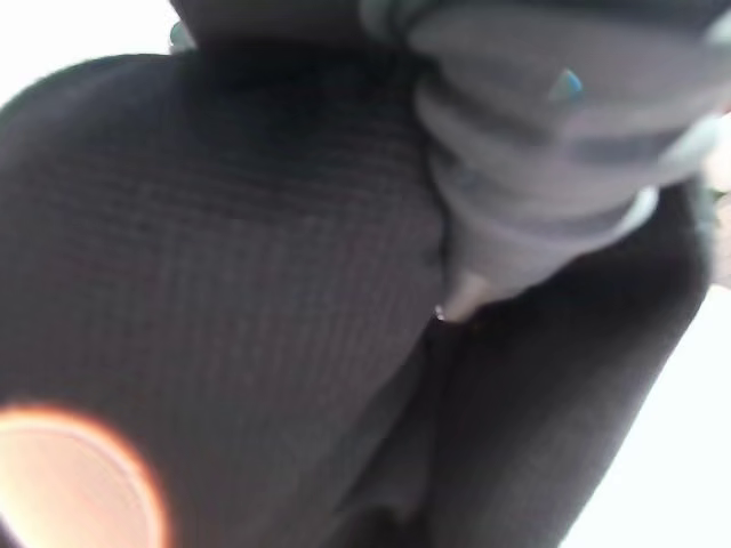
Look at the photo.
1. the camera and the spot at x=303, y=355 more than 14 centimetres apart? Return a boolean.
false
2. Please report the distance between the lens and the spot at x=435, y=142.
About 6 centimetres from the camera.
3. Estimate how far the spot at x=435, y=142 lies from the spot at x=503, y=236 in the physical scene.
Close to 2 centimetres.
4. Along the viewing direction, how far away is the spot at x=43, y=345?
Roughly 7 centimetres.
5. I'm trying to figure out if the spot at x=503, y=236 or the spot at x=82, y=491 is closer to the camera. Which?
The spot at x=503, y=236 sits closer.
